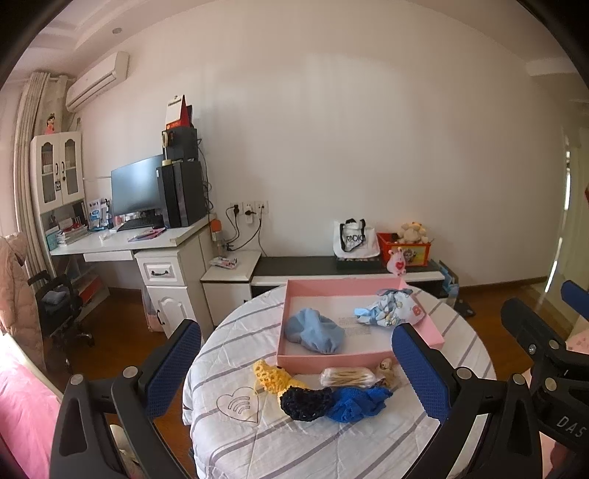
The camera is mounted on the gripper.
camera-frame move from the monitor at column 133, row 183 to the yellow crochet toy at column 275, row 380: 48.6 inches right, 30.7 inches down and 43.1 inches back
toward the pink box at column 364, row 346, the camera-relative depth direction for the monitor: closer
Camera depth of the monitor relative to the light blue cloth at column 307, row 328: farther.
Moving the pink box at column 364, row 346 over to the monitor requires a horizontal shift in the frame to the left.
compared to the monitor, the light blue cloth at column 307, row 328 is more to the right in this shot.
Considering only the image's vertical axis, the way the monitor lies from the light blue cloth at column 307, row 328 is up.
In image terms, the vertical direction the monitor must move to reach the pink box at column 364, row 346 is down.
